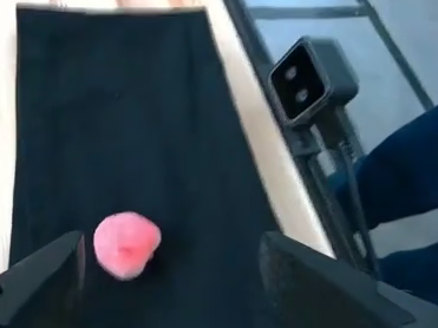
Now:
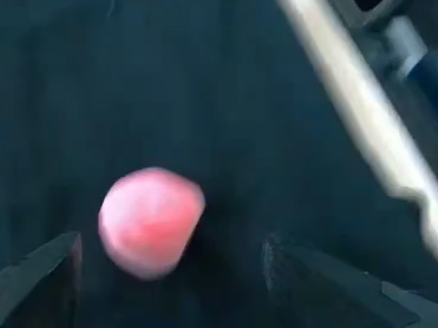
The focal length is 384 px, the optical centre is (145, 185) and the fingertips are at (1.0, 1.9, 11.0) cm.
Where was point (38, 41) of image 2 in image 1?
[62, 115]
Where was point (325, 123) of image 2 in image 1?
[250, 192]
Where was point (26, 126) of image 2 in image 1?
[49, 172]
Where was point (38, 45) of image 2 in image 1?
[62, 118]
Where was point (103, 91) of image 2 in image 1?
[102, 152]
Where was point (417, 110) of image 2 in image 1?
[322, 189]
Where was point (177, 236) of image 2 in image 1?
[142, 256]
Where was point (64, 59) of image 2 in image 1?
[78, 129]
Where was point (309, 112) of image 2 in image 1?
[241, 183]
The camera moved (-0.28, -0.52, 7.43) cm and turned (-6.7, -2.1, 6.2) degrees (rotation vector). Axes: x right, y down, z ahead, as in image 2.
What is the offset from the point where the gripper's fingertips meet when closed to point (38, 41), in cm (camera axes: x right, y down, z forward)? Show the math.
Match in image 1: (62, 115)
Lens distortion: small
With the camera's turn undone = (62, 115) rotated by (6.7, 2.1, -6.2) degrees = (65, 77)
Shift in y = 77 - 41 = 36 px
Pixels from centre = 77 - 185 = -108 px
Depth = (focal length · move down - pixels from centre · move ahead) / shift = (384 · (-0.52) - (-108) · 7.43) / 36 = (-199.68 - (-802.44)) / 36 = 602.76 / 36 = 16.7 cm
Right of the camera = (x - centre x) · depth / focal length = (38 - 145) · 16.7 / 384 = -4.7 cm
Down from the camera = (y - centre y) · depth / focal length = (41 - 185) · 16.7 / 384 = -6.3 cm
Offset = (right, down, depth) - fingertips = (-4.7, -6.3, 16.7) - (1.0, 1.9, 11.0) = (-5.7, -8.2, 5.7) cm
Between the fingers? no
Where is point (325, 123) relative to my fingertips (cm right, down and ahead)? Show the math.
Match in image 1: (250, 192)
Lens distortion: small
With the camera's turn undone = (250, 192) rotated by (6.7, 2.1, -6.2) degrees = (264, 134)
Shift in x = 264 - 325 = -61 px
Pixels from centre = 264 - 145 = 119 px
Depth = (focal length · move right - pixels from centre · move ahead) / shift = (384 · (-0.28) - 119 · 7.43) / (-61) = (-107.52 - 884.17) / (-61) = -991.69 / (-61) = 16.3 cm
Right of the camera = (x - centre x) · depth / focal length = (325 - 145) · 16.3 / 384 = 7.6 cm
Down from the camera = (y - centre y) · depth / focal length = (123 - 185) · 16.3 / 384 = -2.6 cm
Offset = (right, down, depth) - fingertips = (7.6, -2.6, 16.3) - (1.0, 1.9, 11.0) = (6.6, -4.5, 5.3) cm
Between the fingers? no
